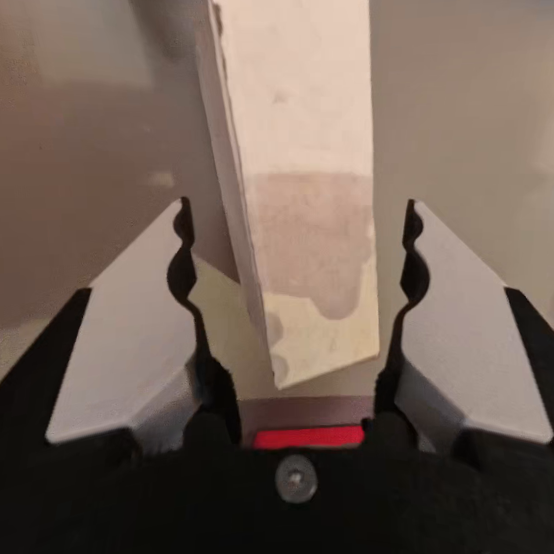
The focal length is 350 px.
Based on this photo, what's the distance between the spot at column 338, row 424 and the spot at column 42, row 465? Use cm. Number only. 31
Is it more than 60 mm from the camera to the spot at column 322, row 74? Yep
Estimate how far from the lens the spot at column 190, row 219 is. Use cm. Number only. 12
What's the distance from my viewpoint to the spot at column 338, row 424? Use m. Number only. 0.34
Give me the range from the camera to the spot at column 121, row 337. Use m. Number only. 0.08
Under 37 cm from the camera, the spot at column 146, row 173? Yep
